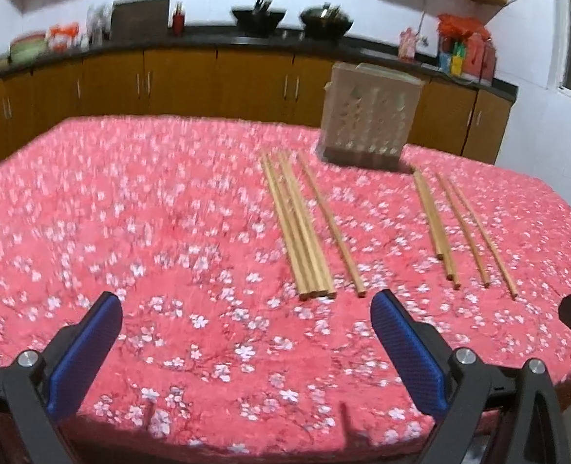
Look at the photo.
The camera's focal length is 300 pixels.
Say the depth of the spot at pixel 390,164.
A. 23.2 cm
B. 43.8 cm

B.

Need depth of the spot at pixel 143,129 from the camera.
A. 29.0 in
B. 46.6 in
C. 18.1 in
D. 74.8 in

C.

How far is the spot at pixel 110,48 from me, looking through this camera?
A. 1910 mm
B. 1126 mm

B.

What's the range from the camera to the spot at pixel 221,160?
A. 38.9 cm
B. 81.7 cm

A.

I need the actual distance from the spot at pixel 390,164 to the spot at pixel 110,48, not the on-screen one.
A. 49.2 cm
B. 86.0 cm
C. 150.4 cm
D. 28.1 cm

C.

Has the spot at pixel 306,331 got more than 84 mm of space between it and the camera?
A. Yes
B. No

A.

